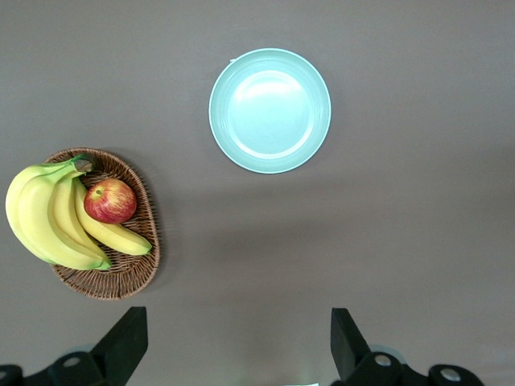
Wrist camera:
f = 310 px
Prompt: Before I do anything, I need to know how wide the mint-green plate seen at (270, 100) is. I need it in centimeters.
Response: 19.6 cm

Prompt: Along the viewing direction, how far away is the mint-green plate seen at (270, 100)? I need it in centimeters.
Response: 51.8 cm

